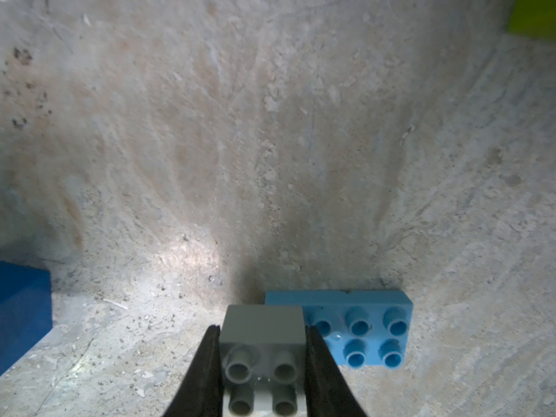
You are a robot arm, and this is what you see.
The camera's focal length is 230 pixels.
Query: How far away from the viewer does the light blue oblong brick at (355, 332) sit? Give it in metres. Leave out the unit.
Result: 0.10
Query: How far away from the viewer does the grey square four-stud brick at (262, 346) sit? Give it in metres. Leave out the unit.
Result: 0.08
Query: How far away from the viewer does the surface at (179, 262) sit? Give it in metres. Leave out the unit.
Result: 0.10
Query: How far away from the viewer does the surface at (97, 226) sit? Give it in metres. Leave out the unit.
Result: 0.10
